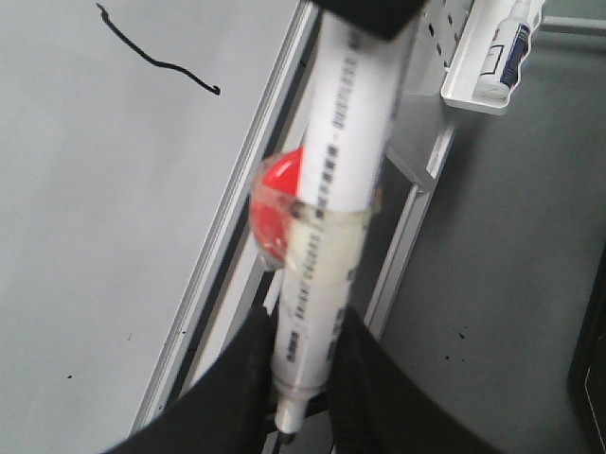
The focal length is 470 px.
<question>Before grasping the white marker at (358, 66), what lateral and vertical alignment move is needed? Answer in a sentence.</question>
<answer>Move the gripper 0.8 cm right and 6.7 cm up.</answer>
